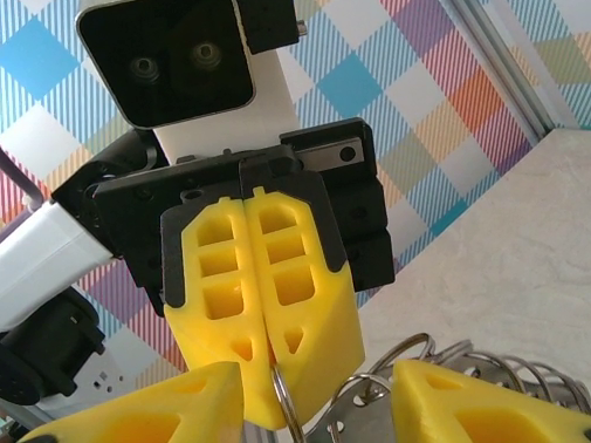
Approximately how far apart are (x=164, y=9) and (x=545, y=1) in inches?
28.00

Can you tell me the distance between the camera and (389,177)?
0.840 metres

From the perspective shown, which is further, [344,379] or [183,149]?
[183,149]

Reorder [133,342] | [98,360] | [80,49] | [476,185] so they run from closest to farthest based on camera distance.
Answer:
[98,360] < [80,49] < [133,342] < [476,185]

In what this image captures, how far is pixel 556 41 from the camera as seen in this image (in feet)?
2.243

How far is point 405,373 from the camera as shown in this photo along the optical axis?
0.271 feet

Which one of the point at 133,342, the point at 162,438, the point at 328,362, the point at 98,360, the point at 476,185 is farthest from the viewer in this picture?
the point at 476,185

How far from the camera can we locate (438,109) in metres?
0.828

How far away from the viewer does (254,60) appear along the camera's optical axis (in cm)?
14.6

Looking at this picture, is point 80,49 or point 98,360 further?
point 80,49

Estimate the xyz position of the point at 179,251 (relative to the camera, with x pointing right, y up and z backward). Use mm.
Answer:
(-33, -9, -133)

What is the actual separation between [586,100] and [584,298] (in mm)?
381

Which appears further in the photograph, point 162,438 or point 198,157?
point 198,157

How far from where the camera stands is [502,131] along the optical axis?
2.835 ft

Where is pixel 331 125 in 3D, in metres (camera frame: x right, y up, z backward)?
(0.014, 0.036, -0.173)

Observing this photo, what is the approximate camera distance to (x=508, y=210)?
0.730 metres

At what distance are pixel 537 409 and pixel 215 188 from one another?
117 mm

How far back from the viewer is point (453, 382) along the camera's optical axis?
0.078 meters

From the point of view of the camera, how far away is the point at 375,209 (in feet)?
0.585

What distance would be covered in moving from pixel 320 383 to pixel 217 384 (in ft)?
0.127

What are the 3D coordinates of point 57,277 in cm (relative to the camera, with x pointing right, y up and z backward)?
(-16.5, -3.8, -32.3)

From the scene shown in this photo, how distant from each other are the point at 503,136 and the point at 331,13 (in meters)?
0.403
